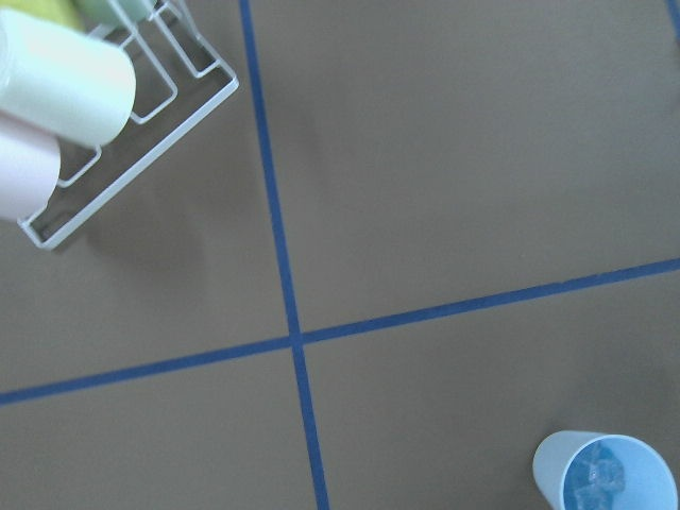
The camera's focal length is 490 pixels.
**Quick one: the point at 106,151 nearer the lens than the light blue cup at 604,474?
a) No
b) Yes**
a

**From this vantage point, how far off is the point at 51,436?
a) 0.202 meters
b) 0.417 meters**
b

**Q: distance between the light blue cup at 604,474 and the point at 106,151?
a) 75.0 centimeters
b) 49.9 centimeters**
b

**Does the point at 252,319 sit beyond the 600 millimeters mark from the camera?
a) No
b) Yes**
a

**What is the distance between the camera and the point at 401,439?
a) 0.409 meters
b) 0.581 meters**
a

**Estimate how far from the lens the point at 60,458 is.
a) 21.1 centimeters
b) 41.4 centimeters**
b

